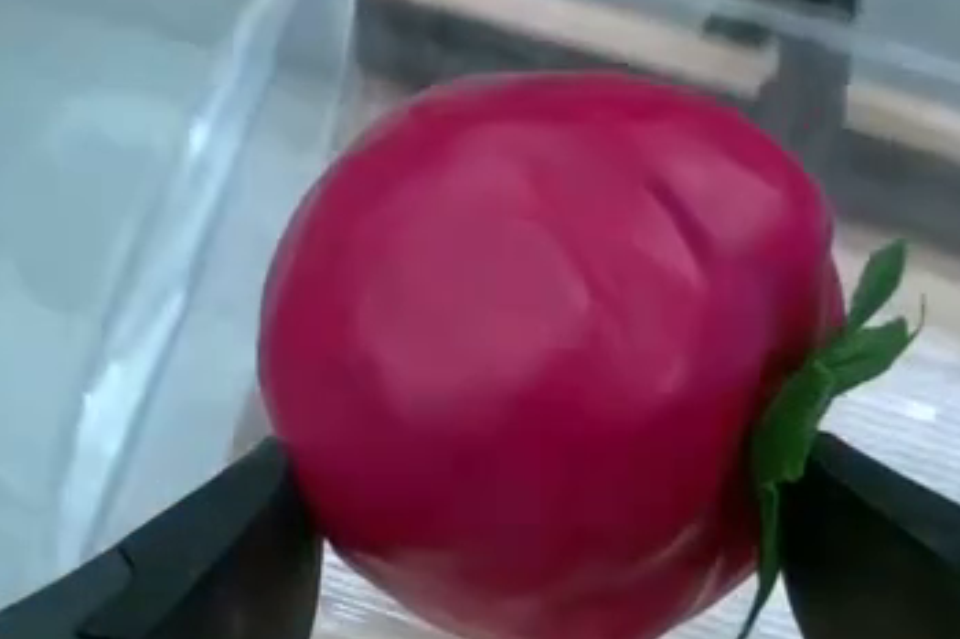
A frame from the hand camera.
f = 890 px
Q: Based on the wrist camera image, which vertical direction must the end effector shift to point directly at the red tomato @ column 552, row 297?
Answer: up
Depth of the red tomato from the viewer (cm)? Digits only.
Answer: 7.8
